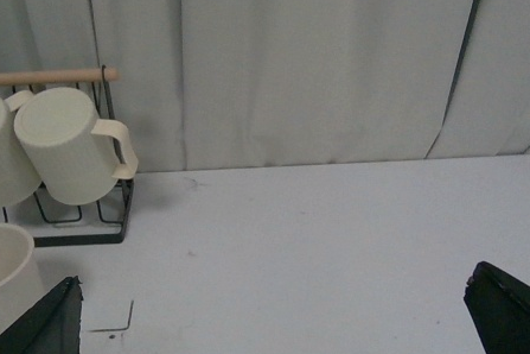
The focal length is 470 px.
Find the depth of the cup at (63, 134). (in m) Number only.
Answer: 0.423
What's the horizontal offset of the cup at (63, 134) from the tool tip in this view? (in m)
Answer: left by 0.147
